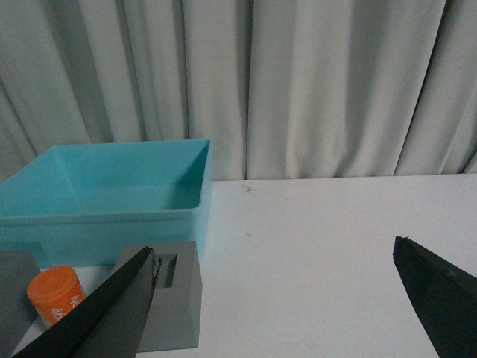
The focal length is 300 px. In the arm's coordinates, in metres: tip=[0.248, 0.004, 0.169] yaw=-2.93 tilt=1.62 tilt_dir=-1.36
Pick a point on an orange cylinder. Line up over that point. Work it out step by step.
Orange cylinder: at (55, 291)
Going straight down, the gripper lands: below the image
Gap right in the image ≈ -0.201 m
Gap up in the image ≈ 0.135 m
Image right, in the arm's axes = (cos(yaw), sin(yaw)) = (cos(-2.93), sin(-2.93)) = (-0.978, -0.210)
Image up, in the arm's axes = (-sin(yaw), cos(yaw)) = (0.210, -0.978)
Move = gap right · image right + gap up · image up = -0.201 · (-0.978, -0.210) + 0.135 · (0.210, -0.978) = (0.225, -0.090) m
New position = tip + move = (0.248, 0.004) + (0.225, -0.090) = (0.473, -0.086) m
Distance to move = √(0.225² + (-0.090)²) = 0.242 m
Already lined up (within 0.02 m)? 0.242 ≥ 0.02, so no
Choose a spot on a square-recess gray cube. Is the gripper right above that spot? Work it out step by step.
Square-recess gray cube: at (19, 268)
Going straight down, the gripper lands: below the image
Gap right in the image ≈ -0.263 m
Gap up in the image ≈ 0.171 m
Image right, in the arm's axes = (cos(yaw), sin(yaw)) = (cos(-2.93), sin(-2.93)) = (-0.978, -0.210)
Image up, in the arm's axes = (-sin(yaw), cos(yaw)) = (0.210, -0.978)
Move = gap right · image right + gap up · image up = -0.263 · (-0.978, -0.210) + 0.171 · (0.210, -0.978) = (0.293, -0.112) m
New position = tip + move = (0.248, 0.004) + (0.293, -0.112) = (0.541, -0.108) m
Distance to move = √(0.293² + (-0.112)²) = 0.314 m
Lined up (within 0.02 m)? 0.314 ≥ 0.02, so no
